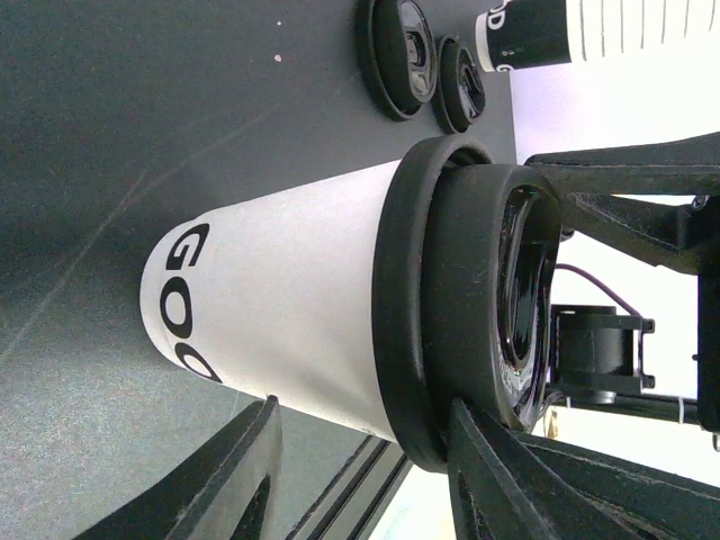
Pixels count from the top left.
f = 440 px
### is the point at (696,123) nearer to camera compared to the point at (523,97)
Answer yes or no.
Yes.

### How far is it from the point at (523,295) over to the point at (696,123)?
63.3 cm.

### Compute the norm of the vector from the point at (53,41) to the point at (587,295).
76.0 cm.

### Which is the more distant of the point at (587,295) and the point at (406,96)?
The point at (587,295).

### What's the camera's distance to the point at (79,318)?
13.5 cm.

